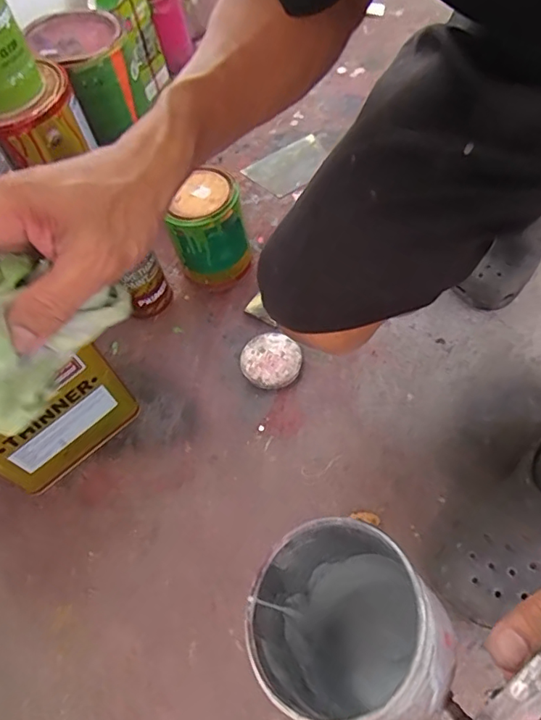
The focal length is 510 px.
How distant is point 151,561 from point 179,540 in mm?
36

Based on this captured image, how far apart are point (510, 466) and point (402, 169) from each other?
343mm

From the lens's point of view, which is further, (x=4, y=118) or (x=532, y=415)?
(x=4, y=118)

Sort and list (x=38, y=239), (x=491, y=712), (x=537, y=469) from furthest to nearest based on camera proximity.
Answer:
(x=537, y=469) > (x=38, y=239) > (x=491, y=712)

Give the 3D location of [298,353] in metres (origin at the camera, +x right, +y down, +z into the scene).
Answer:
(0.035, -0.008, 0.649)

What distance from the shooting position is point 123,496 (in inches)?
23.39

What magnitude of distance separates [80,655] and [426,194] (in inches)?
21.30

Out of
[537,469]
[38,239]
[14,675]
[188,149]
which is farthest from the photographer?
[14,675]

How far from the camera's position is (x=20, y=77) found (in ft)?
2.141

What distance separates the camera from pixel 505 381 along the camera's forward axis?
0.606 m

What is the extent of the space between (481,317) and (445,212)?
30.3 cm

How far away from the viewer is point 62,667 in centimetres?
51.8

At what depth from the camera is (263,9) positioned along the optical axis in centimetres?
35.1

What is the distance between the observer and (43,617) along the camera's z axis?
0.546 m

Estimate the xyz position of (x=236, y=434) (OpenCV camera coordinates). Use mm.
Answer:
(-42, 90, 620)

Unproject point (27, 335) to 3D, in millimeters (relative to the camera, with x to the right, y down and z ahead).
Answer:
(-131, -14, 277)

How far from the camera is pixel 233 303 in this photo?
0.726 m

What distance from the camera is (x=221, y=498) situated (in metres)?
0.580

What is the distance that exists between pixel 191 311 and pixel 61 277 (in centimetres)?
45.7

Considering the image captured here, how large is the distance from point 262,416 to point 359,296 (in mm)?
278

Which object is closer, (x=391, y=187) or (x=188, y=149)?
(x=188, y=149)

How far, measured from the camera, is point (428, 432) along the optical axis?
587 mm

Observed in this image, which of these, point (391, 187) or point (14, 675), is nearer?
point (391, 187)
